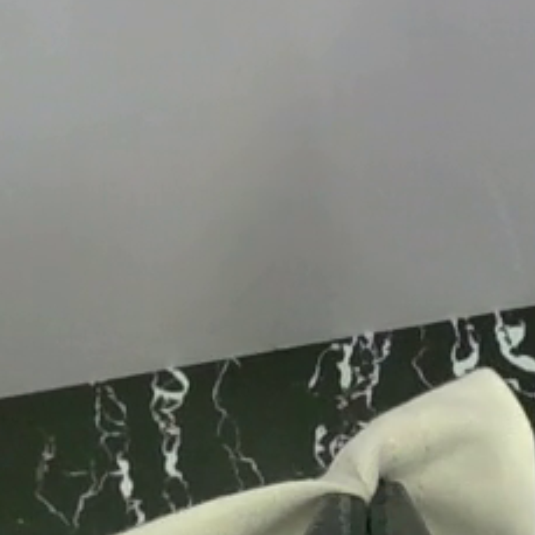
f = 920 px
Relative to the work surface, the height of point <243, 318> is 4.4 cm.
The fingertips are 43.6 cm off the work surface.
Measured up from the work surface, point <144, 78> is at 26.0 cm.
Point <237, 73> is 25.6 cm above the work surface.
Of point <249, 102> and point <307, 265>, point <307, 265> is lower.
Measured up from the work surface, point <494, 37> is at 25.5 cm.
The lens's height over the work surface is 57.5 cm.
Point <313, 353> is 0.0 cm above the work surface.
